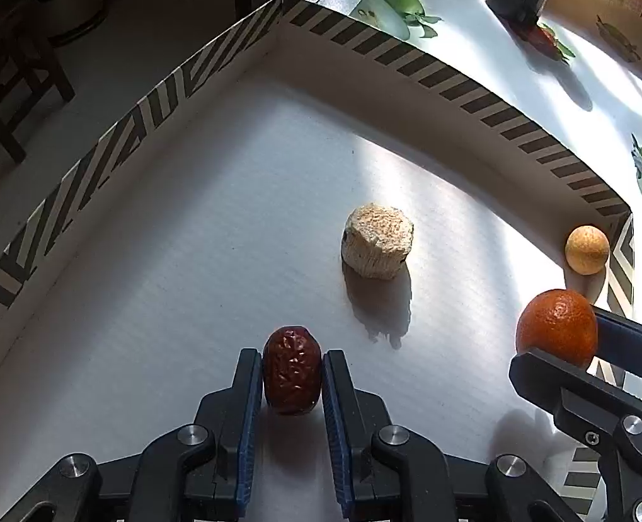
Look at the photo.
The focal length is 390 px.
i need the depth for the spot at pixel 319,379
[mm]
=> 117 mm.
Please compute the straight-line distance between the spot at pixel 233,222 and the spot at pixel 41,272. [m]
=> 0.079 m.
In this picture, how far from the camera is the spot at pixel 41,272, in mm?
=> 115 mm.
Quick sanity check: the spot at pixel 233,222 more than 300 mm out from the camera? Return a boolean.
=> False
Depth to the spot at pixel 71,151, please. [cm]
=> 102.8 cm.
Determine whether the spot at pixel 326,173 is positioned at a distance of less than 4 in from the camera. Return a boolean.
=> False
